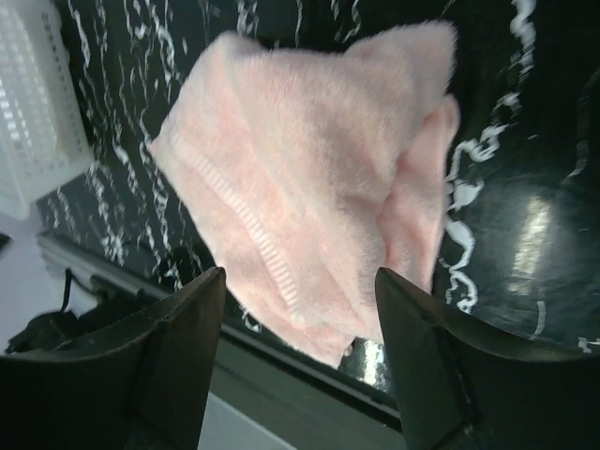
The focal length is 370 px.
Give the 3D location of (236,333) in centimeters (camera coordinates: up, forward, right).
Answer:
(-12.6, 44.5, -8.1)

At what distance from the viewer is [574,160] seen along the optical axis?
7.68 inches

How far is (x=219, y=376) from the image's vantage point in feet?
1.626

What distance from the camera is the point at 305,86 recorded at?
0.597ft

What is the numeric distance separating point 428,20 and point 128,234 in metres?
0.449

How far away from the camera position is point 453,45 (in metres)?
0.208

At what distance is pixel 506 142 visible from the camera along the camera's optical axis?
8.26 inches

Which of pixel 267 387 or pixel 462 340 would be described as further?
pixel 267 387

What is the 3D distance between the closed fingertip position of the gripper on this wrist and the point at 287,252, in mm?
175

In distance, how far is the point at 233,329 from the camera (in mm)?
444

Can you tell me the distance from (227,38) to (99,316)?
445 millimetres

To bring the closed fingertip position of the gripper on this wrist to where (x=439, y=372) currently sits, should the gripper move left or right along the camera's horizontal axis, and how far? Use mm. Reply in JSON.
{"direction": "right", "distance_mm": 32}

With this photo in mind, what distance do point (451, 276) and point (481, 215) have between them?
1.98 inches

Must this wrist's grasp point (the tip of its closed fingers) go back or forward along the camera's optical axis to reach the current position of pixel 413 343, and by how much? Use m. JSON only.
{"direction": "back", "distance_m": 0.049}

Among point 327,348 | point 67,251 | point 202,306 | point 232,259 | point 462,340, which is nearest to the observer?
point 462,340

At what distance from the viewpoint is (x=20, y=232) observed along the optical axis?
700 mm

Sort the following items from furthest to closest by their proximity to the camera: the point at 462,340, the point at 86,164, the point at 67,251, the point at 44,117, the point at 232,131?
the point at 67,251 → the point at 86,164 → the point at 44,117 → the point at 232,131 → the point at 462,340

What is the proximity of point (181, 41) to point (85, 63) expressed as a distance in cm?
17.2

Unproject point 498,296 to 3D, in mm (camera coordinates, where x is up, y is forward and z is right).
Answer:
(-45, 245, 131)

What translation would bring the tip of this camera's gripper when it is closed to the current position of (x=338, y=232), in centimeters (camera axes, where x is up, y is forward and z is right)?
(1.7, 6.0, 2.2)

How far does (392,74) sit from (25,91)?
1.302 ft

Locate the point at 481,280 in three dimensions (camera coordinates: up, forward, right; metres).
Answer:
(-0.035, 0.248, 0.121)

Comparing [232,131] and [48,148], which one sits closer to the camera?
[232,131]

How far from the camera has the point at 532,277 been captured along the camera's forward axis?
22.8 centimetres

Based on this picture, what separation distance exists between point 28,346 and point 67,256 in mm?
245

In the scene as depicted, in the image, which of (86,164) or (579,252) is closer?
(579,252)

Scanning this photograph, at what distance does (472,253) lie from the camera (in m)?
0.244
